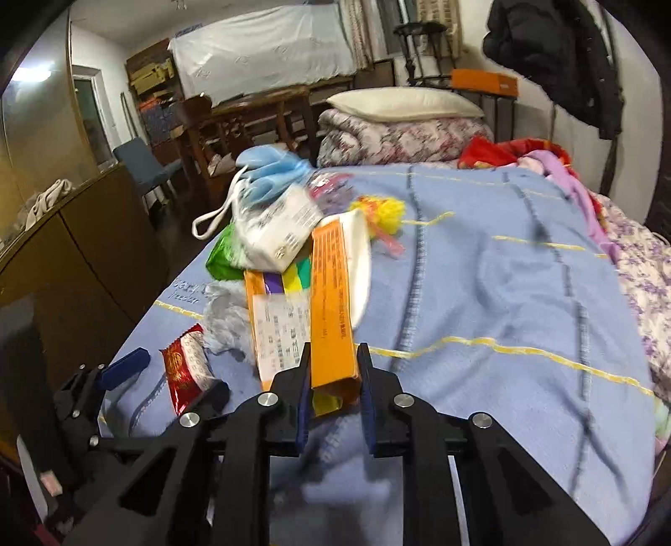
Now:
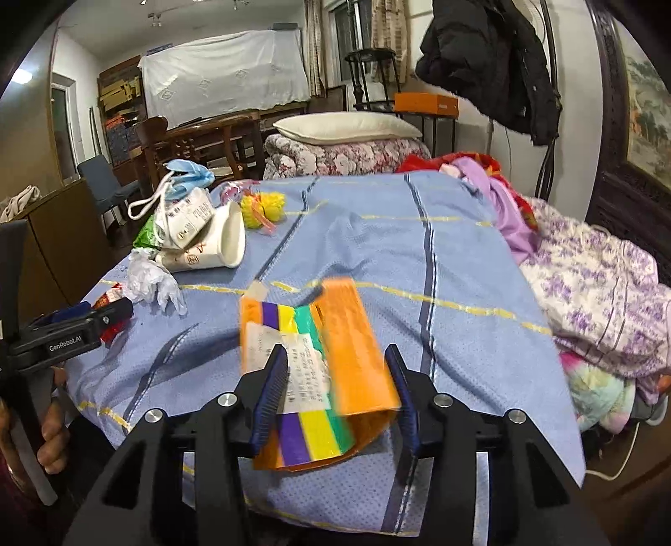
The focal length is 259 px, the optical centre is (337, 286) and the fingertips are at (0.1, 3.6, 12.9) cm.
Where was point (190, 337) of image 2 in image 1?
[348, 440]
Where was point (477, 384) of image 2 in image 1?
[614, 460]
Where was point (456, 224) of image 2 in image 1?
[581, 256]
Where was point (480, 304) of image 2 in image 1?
[619, 371]
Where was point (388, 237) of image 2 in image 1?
[531, 274]
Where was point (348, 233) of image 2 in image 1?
[495, 269]
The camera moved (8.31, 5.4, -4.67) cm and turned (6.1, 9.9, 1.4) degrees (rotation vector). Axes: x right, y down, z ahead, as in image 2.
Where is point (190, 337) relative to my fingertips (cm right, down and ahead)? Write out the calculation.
In image 1: (348, 440)
Lens distortion: too large to triangulate
Estimated depth: about 14.0 cm
Right of the camera: about -9.1 cm
Down from the camera: about 3.2 cm
From the fingertips = (right, down, depth) - fingertips = (-9.1, 3.2, 14.0) - (0.1, 3.6, 12.9) = (-9.2, -0.4, 1.1) cm
Between the fingers? no
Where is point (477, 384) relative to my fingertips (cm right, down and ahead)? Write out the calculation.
In image 1: (614, 460)
Lens distortion: too large to triangulate
Estimated depth: about 11.9 cm
Right of the camera: about 7.7 cm
Down from the camera: about 5.4 cm
From the fingertips = (right, down, depth) - fingertips = (7.7, 5.4, 11.9) - (0.1, 3.6, 12.9) = (7.6, 1.8, -1.0) cm
Between the fingers? no
